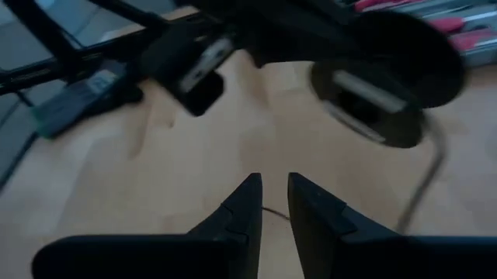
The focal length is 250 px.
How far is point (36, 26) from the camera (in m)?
0.450
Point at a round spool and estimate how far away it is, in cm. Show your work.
Location: (366, 100)
Opposite edges: (315, 63), (421, 134)
Size in the image = √((421 - 315)² + (134 - 63)²) = 128 px
Real size ≈ 6.7 cm
Distance = focal length · real size / size in the image = 250 · 6.7 / 128 = 13.1 cm
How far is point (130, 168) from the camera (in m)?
0.306
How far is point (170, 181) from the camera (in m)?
0.277
